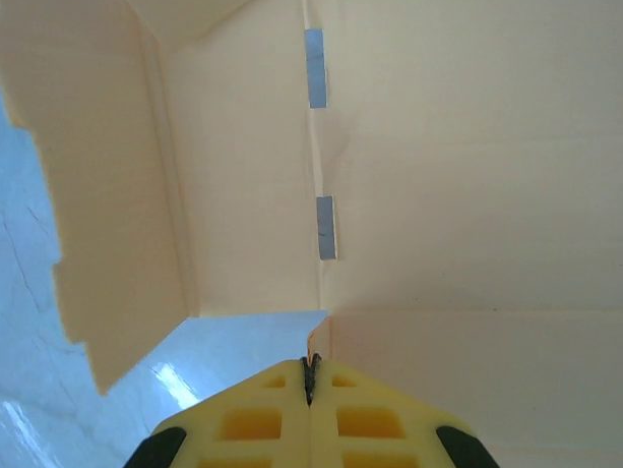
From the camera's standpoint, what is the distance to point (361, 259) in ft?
0.48

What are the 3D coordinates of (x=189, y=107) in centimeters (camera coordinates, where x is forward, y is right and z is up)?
(14.9, -4.6, 4.8)

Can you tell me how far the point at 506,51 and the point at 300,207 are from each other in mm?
85

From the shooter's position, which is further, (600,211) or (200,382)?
(200,382)

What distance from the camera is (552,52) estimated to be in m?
0.13

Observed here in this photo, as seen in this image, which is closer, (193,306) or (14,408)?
(193,306)

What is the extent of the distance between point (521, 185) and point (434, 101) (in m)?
0.04

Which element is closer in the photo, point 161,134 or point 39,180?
point 161,134

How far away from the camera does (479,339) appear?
133mm

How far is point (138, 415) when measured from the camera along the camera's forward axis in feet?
0.54

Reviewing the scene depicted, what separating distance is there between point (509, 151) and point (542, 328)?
59 millimetres

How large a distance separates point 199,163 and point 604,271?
0.14 metres

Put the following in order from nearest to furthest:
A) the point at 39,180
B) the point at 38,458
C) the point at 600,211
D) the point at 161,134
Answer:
the point at 600,211, the point at 161,134, the point at 38,458, the point at 39,180

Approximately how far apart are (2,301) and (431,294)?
0.21m

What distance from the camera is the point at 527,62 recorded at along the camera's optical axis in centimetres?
12.7

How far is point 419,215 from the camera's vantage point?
139 mm

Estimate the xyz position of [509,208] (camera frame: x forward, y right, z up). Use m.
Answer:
(0.134, 0.066, 0.009)

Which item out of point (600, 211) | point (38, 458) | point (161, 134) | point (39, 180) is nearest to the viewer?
point (600, 211)

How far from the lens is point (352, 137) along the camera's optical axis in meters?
0.14

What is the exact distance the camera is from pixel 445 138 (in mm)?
135

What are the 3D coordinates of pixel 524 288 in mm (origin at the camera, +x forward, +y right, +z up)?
(135, 72, -18)

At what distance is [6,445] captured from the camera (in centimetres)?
18.1

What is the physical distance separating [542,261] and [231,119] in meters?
0.12
